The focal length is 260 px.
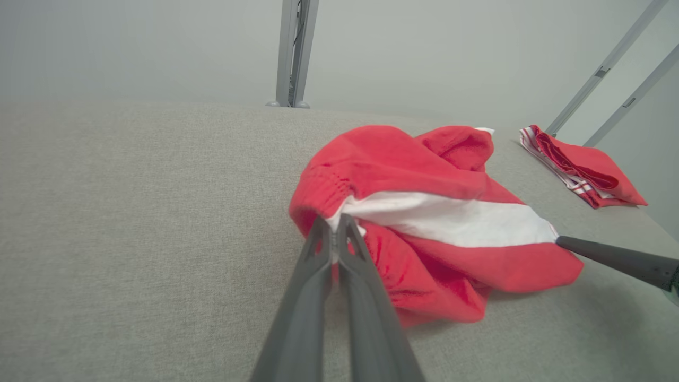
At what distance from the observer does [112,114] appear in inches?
11.01

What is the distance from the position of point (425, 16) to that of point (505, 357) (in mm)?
683

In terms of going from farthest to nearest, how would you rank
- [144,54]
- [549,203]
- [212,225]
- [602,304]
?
[144,54], [549,203], [602,304], [212,225]

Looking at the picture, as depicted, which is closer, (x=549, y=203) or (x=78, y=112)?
(x=78, y=112)

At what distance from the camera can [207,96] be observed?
58.9cm

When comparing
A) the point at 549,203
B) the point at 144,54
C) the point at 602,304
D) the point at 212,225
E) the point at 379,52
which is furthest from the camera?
the point at 379,52

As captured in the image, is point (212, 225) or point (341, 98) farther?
point (341, 98)

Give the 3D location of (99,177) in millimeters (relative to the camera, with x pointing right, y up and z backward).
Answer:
(-201, 20, -211)

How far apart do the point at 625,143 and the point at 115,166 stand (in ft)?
4.222

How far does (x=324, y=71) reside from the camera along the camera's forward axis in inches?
24.93

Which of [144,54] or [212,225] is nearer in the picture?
[212,225]

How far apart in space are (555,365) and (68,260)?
0.359 m

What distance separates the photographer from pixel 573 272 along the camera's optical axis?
229 millimetres

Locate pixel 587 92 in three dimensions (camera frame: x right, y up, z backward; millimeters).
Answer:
(874, 385, -865)

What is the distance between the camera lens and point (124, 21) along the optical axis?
451 mm

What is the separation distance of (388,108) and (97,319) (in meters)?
0.751

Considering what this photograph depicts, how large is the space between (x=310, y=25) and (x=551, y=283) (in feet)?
2.014

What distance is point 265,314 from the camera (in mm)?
166

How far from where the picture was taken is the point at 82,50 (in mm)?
462

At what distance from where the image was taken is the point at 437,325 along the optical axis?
19.0cm

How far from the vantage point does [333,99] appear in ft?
2.274

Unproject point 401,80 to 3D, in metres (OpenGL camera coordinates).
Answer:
(0.169, 0.326, -0.695)

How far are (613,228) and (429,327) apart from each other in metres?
0.359
